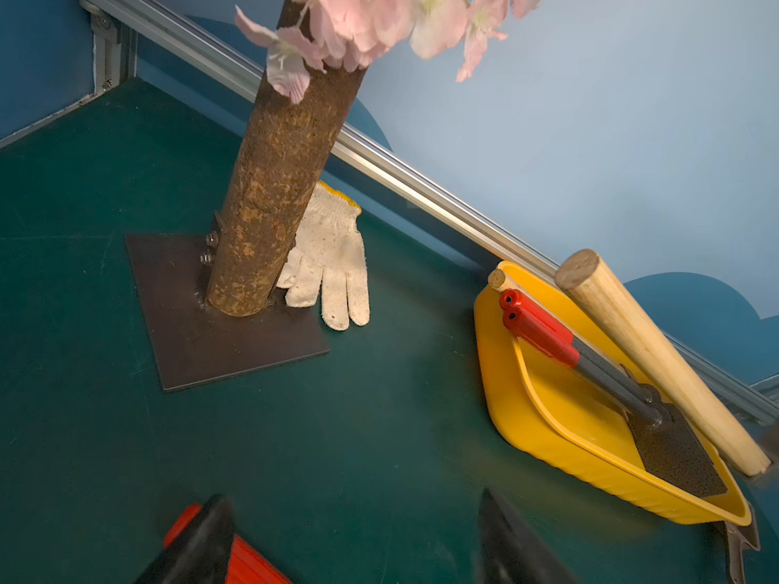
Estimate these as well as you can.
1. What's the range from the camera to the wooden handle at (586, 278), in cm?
Roughly 27.9 cm.
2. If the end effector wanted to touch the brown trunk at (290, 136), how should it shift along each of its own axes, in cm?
Left 3.6 cm, then up 7.5 cm, then forward 15.0 cm.
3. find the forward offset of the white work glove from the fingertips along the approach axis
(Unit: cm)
Roughly 31.4 cm.
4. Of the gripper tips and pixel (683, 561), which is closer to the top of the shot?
The gripper tips.
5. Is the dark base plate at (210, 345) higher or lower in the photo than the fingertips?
Higher.
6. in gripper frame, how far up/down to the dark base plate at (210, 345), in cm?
Down 6.5 cm.
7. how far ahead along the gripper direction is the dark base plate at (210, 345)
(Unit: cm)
Roughly 16.3 cm.
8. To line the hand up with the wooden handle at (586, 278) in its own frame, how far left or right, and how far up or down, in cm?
Right 18.4 cm, then down 2.5 cm.
